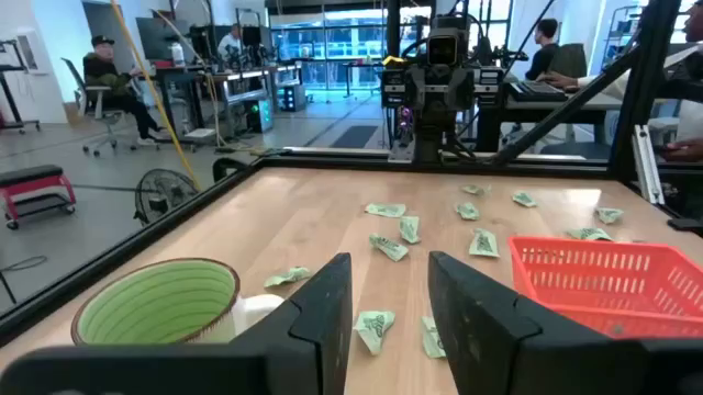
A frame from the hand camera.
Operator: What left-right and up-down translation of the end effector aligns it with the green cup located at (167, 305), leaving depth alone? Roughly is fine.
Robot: left 14 centimeters, down 9 centimeters
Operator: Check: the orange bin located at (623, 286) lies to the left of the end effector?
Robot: no
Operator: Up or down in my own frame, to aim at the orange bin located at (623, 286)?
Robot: down
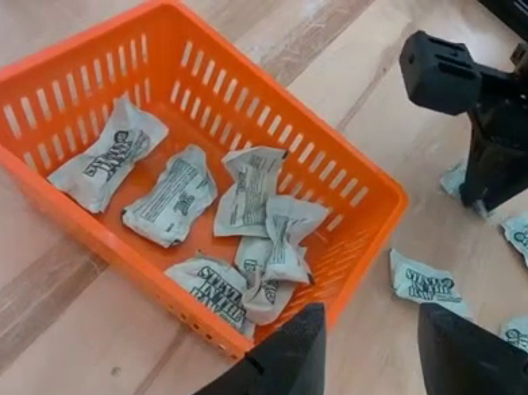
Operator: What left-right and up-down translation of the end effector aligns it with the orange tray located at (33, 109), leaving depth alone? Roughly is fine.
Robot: left 13 centimeters, up 5 centimeters
